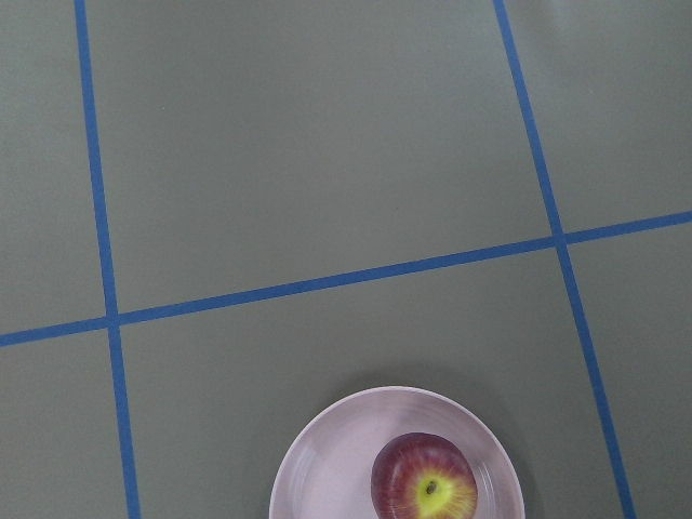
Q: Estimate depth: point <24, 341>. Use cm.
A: 43.0 centimeters
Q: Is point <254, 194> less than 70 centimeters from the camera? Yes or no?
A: yes
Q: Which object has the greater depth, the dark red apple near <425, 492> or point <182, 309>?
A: point <182, 309>
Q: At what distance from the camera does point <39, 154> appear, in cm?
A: 45.7 centimeters
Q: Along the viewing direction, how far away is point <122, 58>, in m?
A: 0.474 meters
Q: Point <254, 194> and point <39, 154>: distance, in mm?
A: 200 millimeters
